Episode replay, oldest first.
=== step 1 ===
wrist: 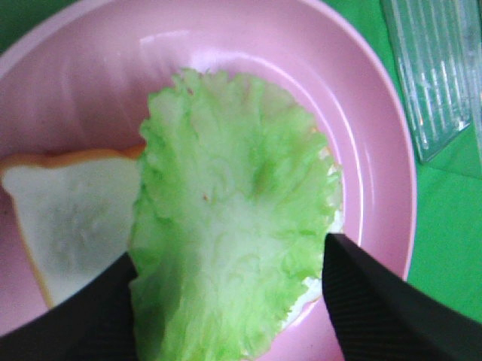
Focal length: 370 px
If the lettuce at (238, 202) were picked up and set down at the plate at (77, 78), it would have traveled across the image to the left.
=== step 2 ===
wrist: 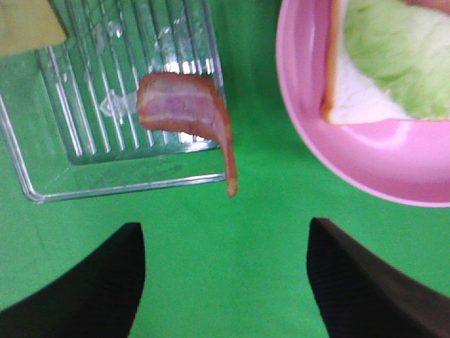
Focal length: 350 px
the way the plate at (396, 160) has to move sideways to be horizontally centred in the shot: left.
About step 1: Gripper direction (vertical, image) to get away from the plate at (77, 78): down.
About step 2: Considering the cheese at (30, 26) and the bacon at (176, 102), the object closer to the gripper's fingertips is the bacon.
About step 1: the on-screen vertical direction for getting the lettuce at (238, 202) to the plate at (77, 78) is up
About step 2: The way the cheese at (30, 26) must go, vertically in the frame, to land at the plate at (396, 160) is down.
